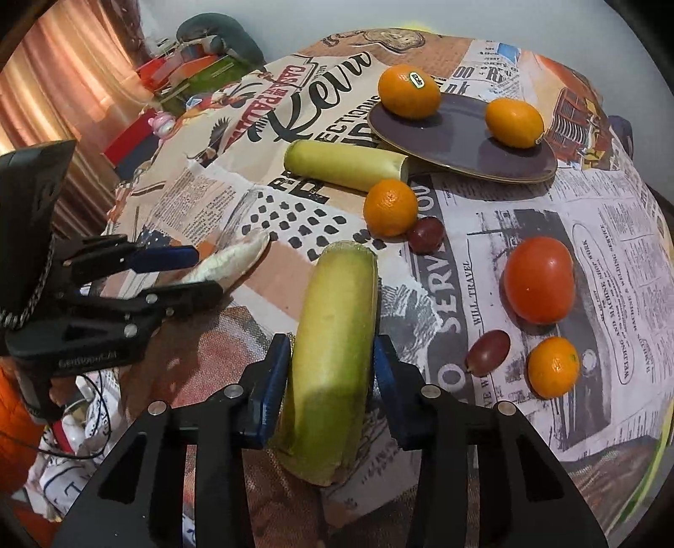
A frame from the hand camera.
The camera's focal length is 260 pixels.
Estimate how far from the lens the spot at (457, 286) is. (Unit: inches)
5.5

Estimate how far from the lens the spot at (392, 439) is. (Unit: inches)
4.1

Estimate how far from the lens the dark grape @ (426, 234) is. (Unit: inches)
5.8

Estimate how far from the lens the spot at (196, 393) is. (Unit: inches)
5.0

